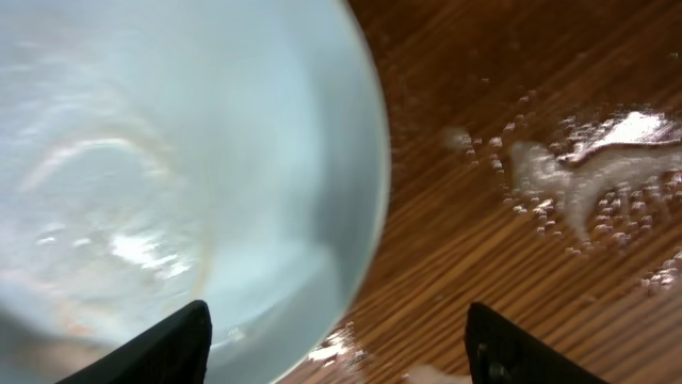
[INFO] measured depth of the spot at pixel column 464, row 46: 12.4 centimeters
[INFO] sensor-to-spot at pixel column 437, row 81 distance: 12.7 centimeters
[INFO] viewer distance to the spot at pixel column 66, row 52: 11.8 centimeters
